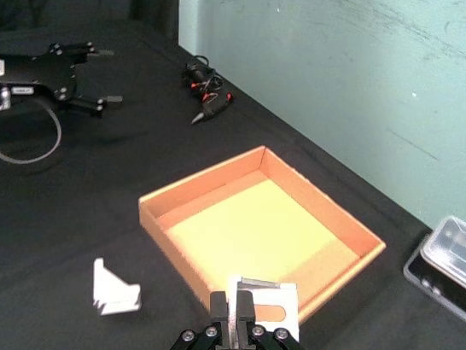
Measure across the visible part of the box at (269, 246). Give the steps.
Real size ~ 20.3 cm
Endpoints: (201, 171), (321, 304)
Apparent size = sqrt((321 - 201)**2 + (304 - 171)**2) = 179 px
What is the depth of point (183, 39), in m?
1.145
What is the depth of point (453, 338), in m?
0.352
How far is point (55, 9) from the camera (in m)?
0.825
